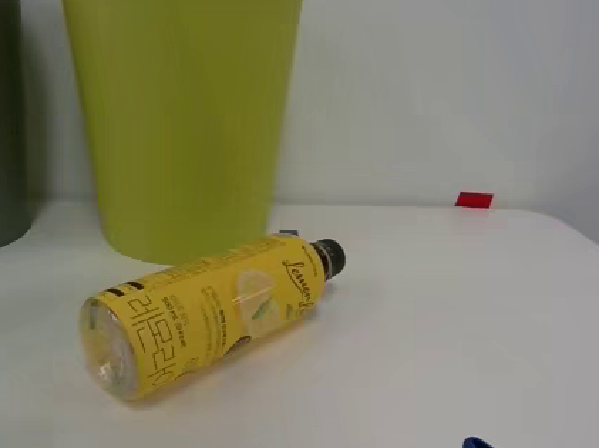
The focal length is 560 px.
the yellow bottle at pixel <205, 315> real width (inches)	2.3
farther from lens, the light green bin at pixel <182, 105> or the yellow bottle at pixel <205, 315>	light green bin
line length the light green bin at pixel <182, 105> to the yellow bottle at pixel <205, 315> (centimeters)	18.2
